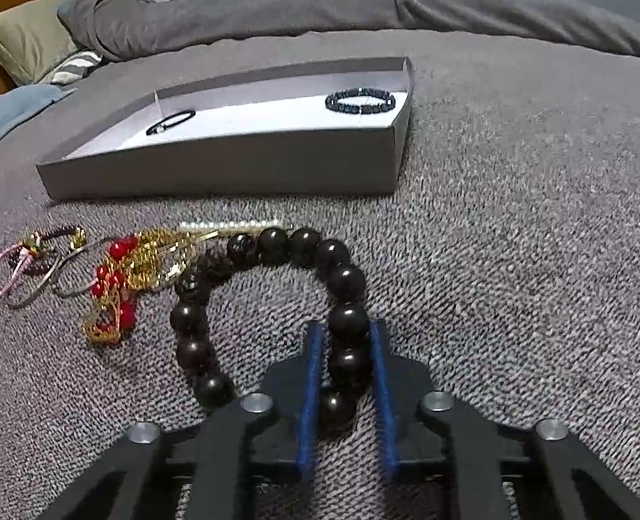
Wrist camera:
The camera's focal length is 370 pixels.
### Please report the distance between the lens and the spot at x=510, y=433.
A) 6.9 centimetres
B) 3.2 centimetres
A

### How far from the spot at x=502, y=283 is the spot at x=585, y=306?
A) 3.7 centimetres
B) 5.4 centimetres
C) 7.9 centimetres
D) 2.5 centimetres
A

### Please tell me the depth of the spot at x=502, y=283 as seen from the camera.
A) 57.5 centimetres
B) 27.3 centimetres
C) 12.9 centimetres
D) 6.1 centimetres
C

